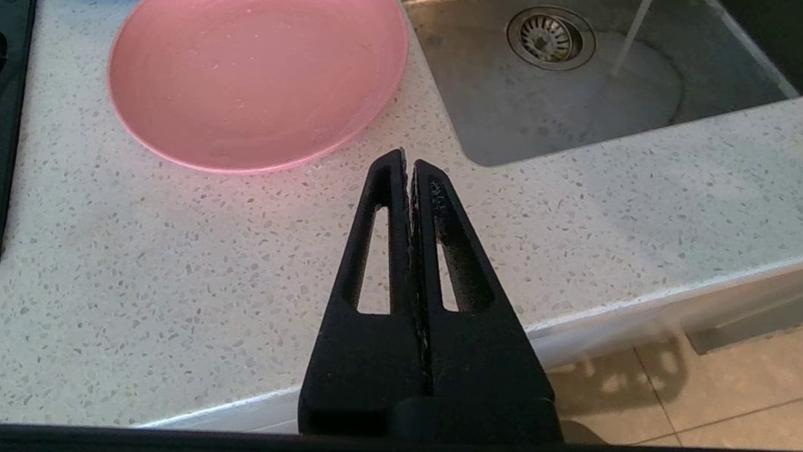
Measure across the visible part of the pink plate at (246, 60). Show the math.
Real span ≈ 20.5 cm
Opposite edges: (110, 60), (406, 60)
Apparent span = 406 - 110 = 296 px
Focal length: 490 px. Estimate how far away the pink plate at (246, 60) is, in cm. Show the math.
Depth = focal length · real span / apparent span = 490 · 20.5 / 296 = 33.9 cm
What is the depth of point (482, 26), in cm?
64.9
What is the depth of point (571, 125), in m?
0.566
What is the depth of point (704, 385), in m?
0.926
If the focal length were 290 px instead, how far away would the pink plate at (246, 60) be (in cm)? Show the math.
Depth = focal length · real span / apparent span = 290 · 20.5 / 296 = 20.1 cm
